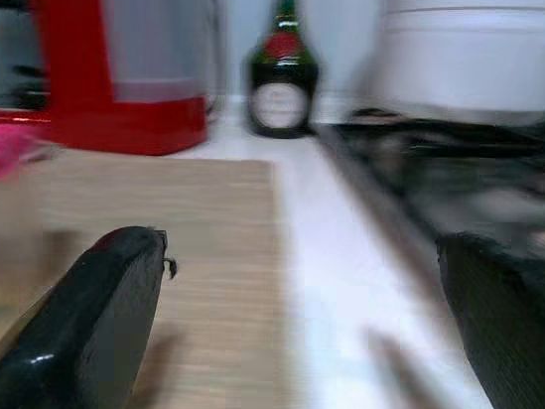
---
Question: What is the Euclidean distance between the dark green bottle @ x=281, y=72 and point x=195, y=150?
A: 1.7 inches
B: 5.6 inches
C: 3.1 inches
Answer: B

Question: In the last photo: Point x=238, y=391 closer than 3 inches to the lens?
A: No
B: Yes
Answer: A

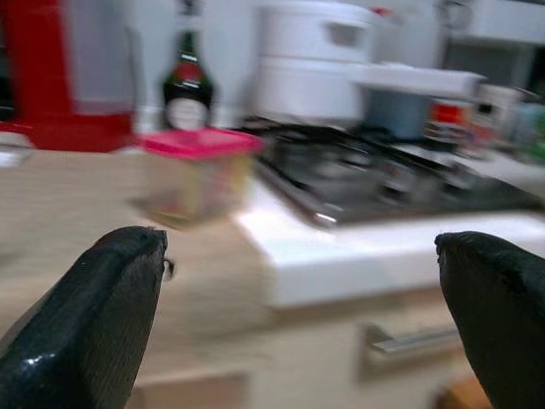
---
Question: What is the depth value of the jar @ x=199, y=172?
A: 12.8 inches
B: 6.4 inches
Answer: A

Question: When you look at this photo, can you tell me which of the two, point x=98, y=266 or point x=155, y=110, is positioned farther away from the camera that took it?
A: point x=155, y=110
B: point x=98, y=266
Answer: A

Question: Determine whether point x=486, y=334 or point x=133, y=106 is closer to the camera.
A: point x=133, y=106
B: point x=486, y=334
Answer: B

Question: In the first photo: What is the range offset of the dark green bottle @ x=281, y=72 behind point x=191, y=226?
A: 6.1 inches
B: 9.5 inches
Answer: B

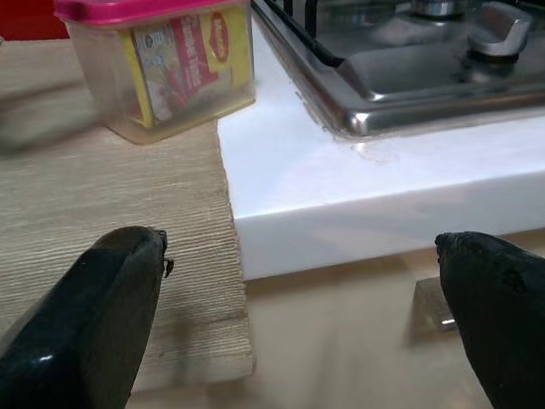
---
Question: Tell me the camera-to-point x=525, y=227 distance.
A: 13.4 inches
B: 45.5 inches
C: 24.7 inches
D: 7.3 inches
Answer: D

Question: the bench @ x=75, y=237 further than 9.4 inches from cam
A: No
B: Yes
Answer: A

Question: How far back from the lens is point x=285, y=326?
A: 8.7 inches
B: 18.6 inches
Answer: A

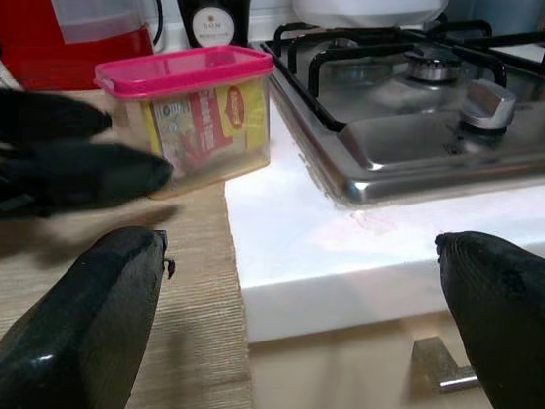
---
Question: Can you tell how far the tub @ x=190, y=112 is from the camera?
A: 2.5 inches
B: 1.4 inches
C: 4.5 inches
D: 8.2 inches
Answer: D

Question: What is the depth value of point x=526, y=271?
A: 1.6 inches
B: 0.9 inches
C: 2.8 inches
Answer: C

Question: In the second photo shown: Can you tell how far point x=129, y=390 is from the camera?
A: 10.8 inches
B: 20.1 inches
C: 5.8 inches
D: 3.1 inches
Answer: D

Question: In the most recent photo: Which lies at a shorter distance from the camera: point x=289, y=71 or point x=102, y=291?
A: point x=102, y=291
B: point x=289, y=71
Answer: A

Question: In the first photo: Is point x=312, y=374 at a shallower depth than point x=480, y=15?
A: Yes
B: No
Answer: A

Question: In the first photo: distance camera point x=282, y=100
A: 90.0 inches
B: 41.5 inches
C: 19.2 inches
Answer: C

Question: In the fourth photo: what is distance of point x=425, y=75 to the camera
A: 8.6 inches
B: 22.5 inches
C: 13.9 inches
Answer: C

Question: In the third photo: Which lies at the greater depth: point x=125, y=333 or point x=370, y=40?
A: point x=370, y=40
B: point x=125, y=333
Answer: A

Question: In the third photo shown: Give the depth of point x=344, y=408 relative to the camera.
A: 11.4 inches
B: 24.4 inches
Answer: A

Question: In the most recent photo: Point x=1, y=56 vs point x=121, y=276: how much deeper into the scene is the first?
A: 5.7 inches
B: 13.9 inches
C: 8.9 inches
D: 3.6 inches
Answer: B

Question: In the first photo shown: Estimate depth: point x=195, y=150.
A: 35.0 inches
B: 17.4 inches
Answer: B

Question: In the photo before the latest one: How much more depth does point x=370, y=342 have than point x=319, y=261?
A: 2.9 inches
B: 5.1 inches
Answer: A

